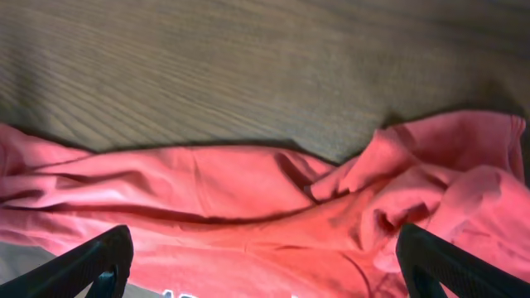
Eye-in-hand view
The red cloth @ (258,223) lies roughly 14.7 cm from the fingertips.
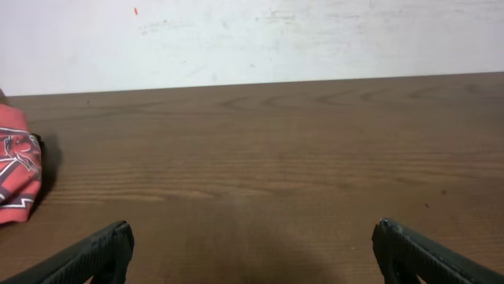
The red cloth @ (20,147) lies roughly 37.8 cm from the fingertips.
